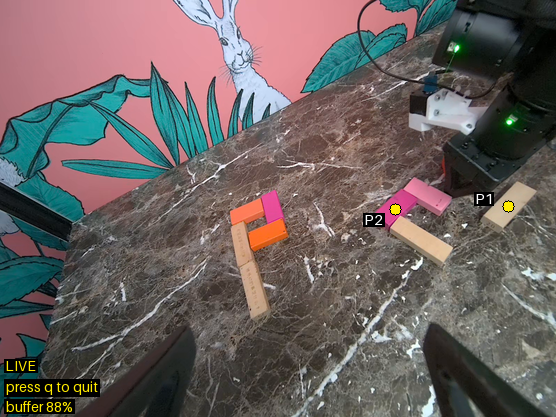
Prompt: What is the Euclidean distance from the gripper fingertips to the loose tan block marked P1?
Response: Roughly 34.3 centimetres

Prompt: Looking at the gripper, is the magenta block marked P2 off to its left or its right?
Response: Right

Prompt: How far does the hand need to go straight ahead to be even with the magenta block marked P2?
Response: Roughly 24.2 centimetres

